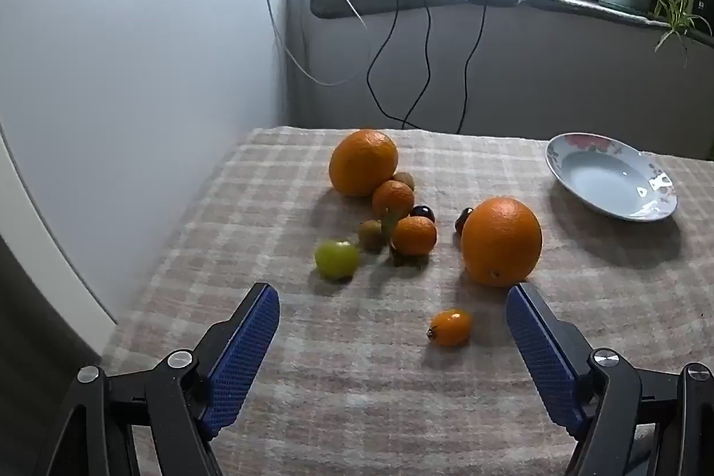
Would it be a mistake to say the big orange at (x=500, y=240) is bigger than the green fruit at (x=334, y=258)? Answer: No
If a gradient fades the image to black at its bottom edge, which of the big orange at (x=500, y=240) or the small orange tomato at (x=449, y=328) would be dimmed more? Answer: The small orange tomato
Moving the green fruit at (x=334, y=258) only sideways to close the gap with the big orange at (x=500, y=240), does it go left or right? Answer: Right
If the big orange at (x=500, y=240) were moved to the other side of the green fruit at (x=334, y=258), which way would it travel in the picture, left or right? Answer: Left
